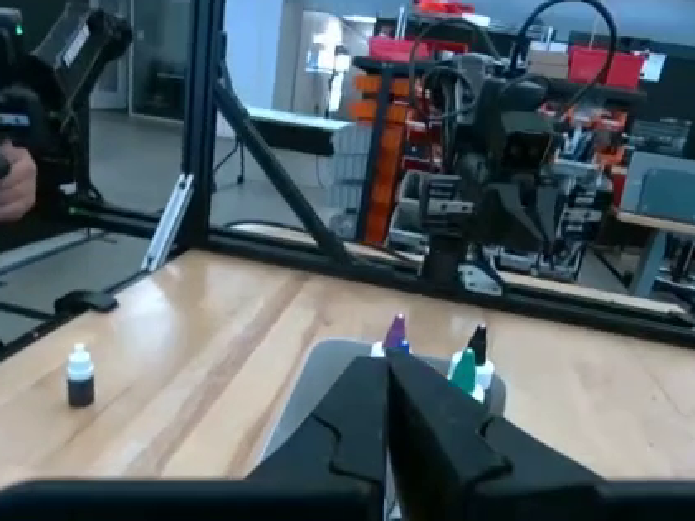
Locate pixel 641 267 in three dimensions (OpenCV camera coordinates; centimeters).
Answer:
(131.6, 3.1, 243.5)

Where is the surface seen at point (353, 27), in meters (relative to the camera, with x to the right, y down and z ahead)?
(0.042, -1.894, 4.410)

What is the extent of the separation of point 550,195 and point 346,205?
236.7cm

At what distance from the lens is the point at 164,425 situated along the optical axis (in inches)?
15.47

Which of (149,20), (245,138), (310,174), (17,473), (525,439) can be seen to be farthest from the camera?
(149,20)

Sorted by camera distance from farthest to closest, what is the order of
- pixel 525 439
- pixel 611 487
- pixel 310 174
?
pixel 310 174 > pixel 525 439 > pixel 611 487

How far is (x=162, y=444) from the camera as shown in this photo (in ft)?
1.23

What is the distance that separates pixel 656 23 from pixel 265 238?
14.006 ft

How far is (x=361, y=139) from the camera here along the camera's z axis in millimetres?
2706

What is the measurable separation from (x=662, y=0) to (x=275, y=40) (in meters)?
2.90

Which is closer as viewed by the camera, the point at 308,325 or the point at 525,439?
the point at 525,439

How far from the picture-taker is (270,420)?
1.374 ft

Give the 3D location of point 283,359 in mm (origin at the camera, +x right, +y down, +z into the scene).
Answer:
(-62, 96, 514)

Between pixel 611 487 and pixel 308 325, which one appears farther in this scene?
pixel 308 325

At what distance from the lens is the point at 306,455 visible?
0.206 feet

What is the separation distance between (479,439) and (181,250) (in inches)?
29.02

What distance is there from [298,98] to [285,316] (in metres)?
4.22

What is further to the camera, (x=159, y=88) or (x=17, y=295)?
(x=159, y=88)

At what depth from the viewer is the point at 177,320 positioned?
1.834 feet

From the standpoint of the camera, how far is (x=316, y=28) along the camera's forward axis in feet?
14.53

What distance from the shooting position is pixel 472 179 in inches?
20.88

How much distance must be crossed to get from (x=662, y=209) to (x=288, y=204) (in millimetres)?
1880

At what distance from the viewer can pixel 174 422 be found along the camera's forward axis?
1.309 ft
